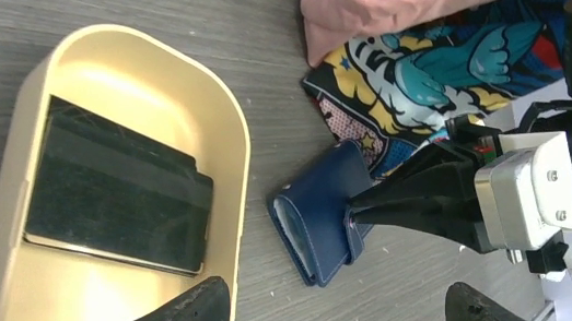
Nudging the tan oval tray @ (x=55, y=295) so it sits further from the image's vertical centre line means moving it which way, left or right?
left
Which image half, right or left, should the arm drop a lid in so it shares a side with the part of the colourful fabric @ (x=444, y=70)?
right
